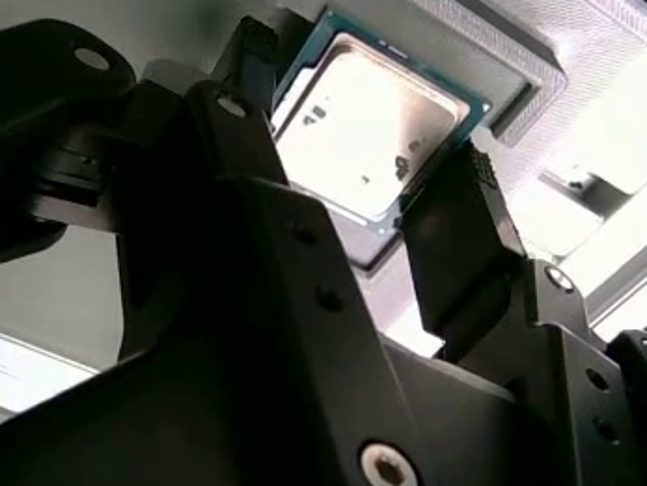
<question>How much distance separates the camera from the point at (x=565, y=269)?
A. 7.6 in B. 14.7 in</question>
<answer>A. 7.6 in</answer>
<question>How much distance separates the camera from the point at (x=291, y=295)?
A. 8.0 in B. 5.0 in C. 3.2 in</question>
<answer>C. 3.2 in</answer>
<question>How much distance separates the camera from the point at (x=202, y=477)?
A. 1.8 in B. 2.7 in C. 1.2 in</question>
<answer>B. 2.7 in</answer>
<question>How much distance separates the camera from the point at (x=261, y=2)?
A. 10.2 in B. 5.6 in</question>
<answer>B. 5.6 in</answer>
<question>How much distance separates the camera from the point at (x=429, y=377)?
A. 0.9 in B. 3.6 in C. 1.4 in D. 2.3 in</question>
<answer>B. 3.6 in</answer>
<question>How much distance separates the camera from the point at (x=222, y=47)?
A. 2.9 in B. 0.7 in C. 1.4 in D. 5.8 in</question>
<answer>D. 5.8 in</answer>
